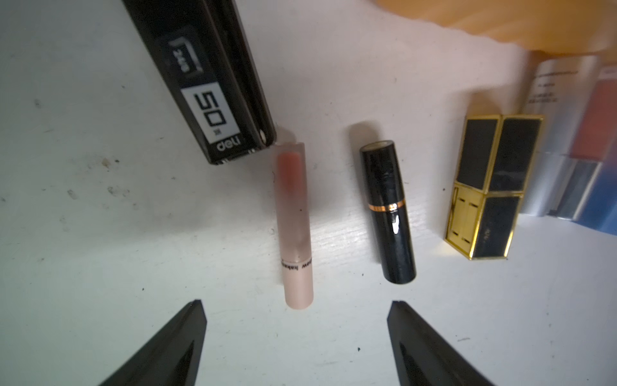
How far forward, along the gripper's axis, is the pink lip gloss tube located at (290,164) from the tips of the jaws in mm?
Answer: around 41 mm
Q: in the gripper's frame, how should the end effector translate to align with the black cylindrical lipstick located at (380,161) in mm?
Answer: 39 mm to the right / 50 mm up
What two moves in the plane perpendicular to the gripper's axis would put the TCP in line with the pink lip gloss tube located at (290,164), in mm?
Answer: 7 mm to the left / 50 mm up
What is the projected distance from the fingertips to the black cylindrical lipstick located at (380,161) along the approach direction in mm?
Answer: around 43 mm
